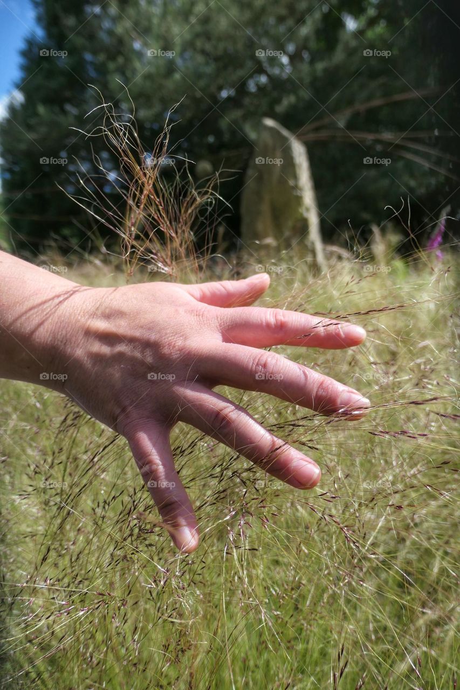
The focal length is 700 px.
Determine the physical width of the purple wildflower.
0.2 ft

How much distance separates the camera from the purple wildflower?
10.8 ft

